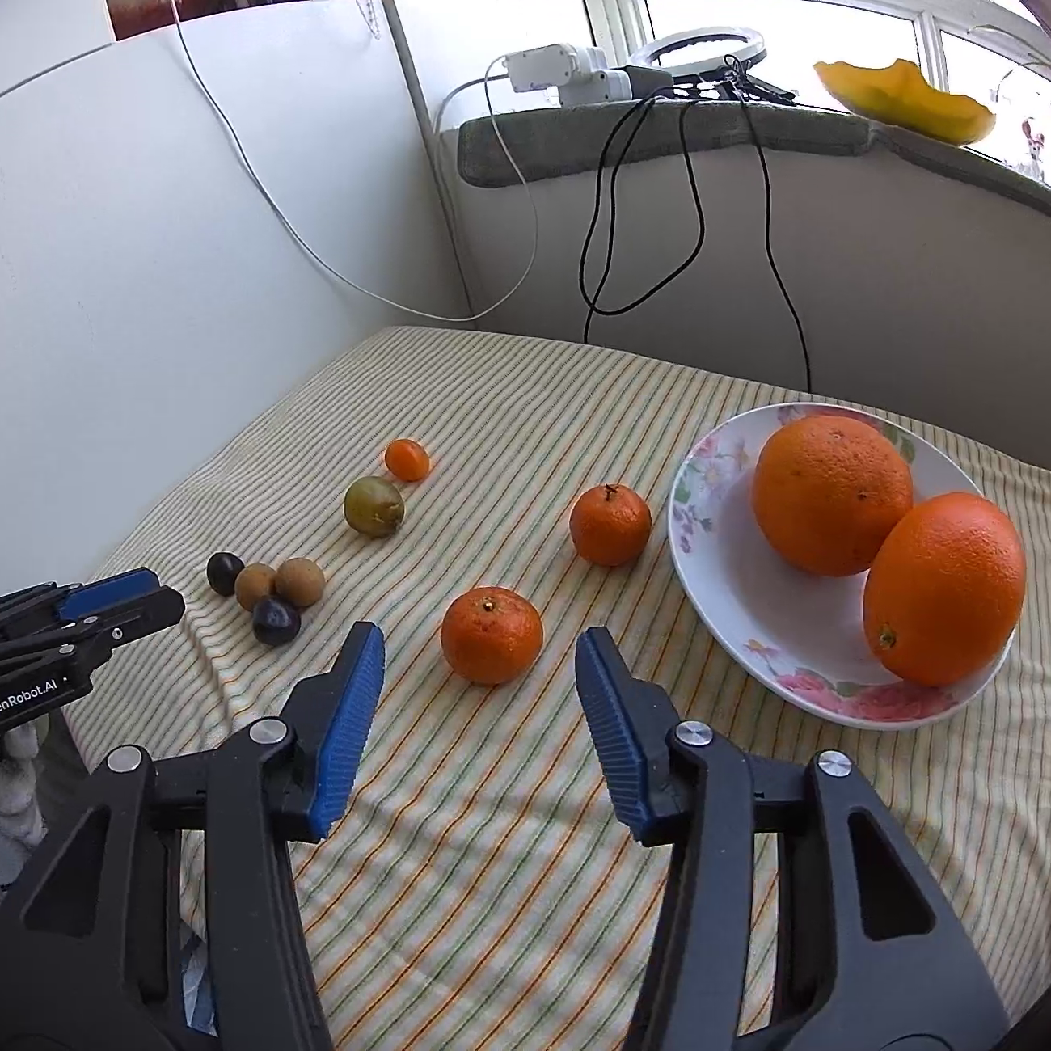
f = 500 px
Of the two, the mandarin and the plate, the one nearest the camera is the mandarin.
The mandarin is roughly 39mm across.
The distance from the striped cloth at (472, 850) to the plate at (715, 502) is 176mm.
